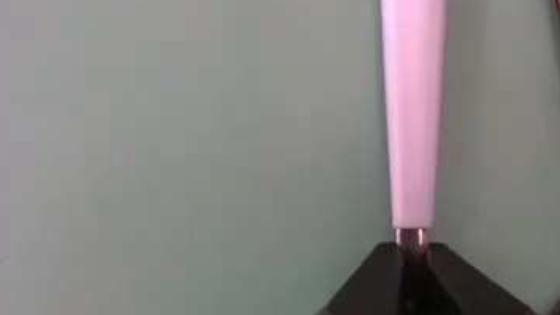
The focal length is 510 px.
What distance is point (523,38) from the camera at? 9 centimetres
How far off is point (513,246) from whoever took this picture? 9 centimetres
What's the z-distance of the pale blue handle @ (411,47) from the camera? 9 centimetres
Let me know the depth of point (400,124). 9 centimetres
